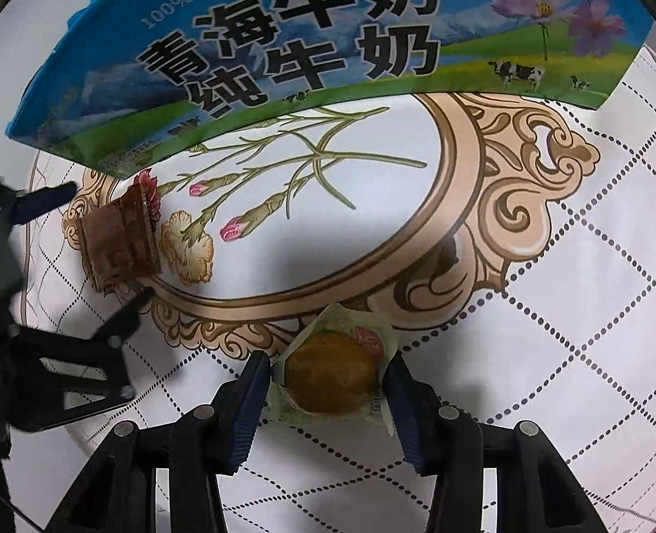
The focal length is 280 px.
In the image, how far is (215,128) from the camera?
143 mm

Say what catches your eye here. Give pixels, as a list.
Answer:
- clear green-edged wrapper [330,373]
- white cloth [579,295]

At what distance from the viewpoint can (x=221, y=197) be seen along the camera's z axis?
0.148 meters

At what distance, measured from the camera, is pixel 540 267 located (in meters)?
0.103

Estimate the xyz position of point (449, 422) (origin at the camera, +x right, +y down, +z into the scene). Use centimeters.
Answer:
(3.4, 4.2, 6.3)

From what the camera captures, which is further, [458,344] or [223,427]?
[458,344]

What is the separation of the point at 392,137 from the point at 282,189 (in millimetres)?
60

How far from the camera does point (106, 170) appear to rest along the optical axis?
0.151m

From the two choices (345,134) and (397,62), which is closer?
(397,62)

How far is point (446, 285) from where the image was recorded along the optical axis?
0.116m

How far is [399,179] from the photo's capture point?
122 millimetres

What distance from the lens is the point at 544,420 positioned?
0.095 metres

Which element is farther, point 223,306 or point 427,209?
point 223,306

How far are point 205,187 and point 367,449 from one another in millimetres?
170

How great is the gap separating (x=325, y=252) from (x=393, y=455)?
0.109 meters

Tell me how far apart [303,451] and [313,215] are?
124mm

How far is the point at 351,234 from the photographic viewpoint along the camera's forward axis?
0.414ft

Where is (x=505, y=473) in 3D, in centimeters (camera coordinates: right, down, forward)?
(4.9, 5.5, 4.9)
